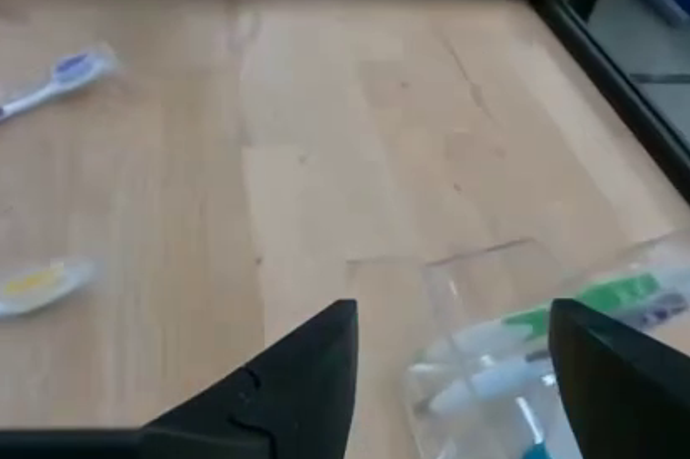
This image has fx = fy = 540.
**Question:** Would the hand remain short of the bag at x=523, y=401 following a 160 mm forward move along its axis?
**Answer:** no

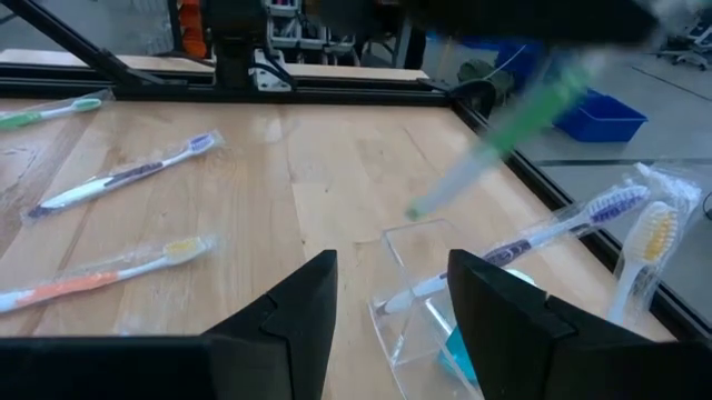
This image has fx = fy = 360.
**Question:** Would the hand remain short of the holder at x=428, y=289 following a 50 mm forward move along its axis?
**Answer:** yes

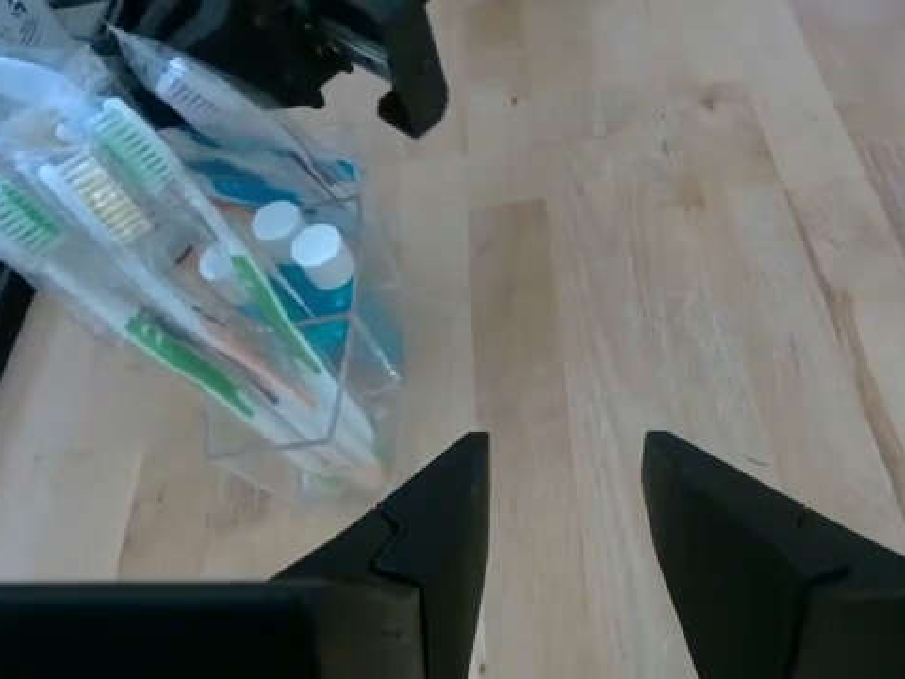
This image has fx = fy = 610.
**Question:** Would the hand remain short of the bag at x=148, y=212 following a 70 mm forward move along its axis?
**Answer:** yes

